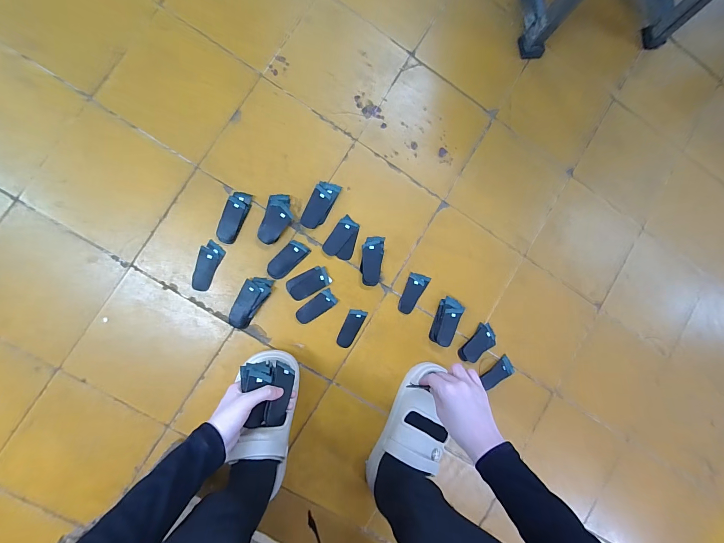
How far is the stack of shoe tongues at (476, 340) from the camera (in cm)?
61.5
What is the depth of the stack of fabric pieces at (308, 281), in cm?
56.7
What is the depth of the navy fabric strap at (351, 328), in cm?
58.4
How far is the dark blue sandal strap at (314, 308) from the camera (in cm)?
57.4
